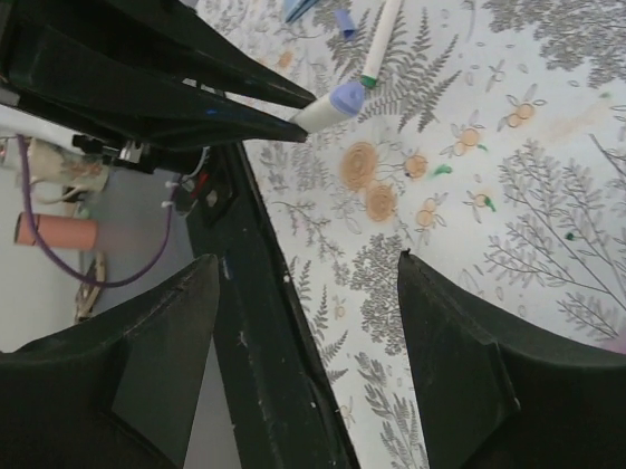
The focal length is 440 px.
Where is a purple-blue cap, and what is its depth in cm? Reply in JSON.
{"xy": [348, 95], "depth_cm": 15.9}
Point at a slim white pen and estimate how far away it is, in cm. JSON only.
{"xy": [393, 5], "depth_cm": 34.3}
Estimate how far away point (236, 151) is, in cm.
51.8
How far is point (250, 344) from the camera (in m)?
0.43
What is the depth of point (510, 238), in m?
0.25
